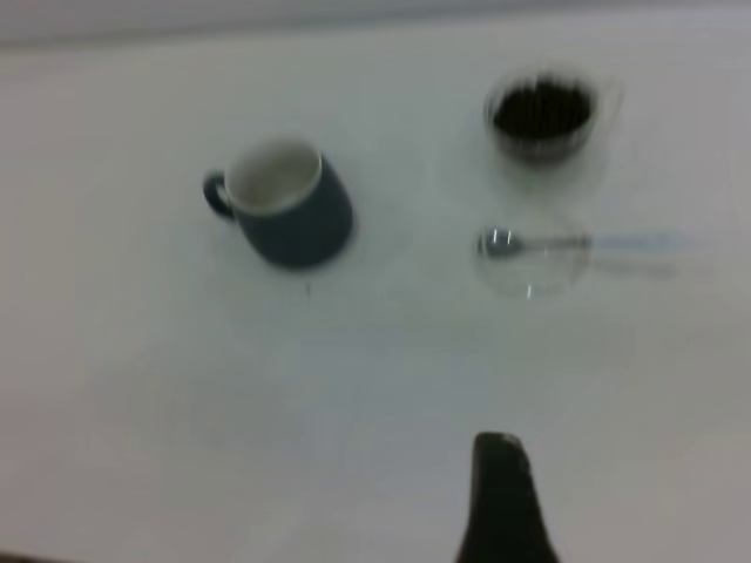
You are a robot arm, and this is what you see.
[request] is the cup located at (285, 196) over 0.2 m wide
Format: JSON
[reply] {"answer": false}
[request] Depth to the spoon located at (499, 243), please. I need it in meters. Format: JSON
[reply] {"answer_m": 0.574}
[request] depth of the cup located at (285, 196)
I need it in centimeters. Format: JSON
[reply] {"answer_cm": 59.0}
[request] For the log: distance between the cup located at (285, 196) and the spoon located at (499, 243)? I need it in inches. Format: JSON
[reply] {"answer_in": 7.0}
